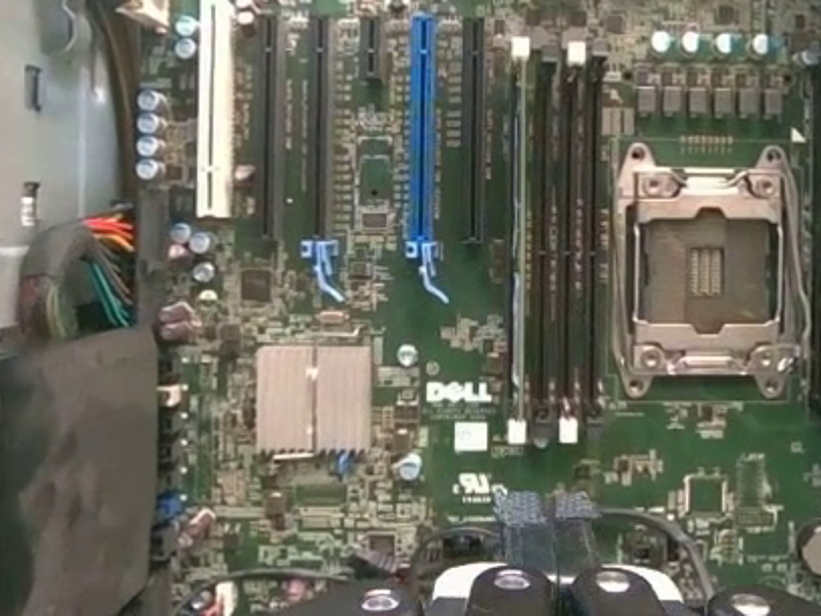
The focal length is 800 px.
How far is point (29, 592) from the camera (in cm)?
22.0
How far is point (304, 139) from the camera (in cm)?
32.6
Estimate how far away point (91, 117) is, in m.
0.30
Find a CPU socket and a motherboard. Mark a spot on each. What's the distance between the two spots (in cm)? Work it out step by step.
CPU socket: pixel (701, 232), depth ≈ 32.7 cm
Motherboard: pixel (487, 174), depth ≈ 32.8 cm
Offset in the image plane ≈ 9.1 cm
Depth offset = 32.8 − 32.7 = 0.1 cm
Straight-line distance = √(offset in the image plane² + depth offset²) = √(9.1² + 0.1²) = 9.1 cm
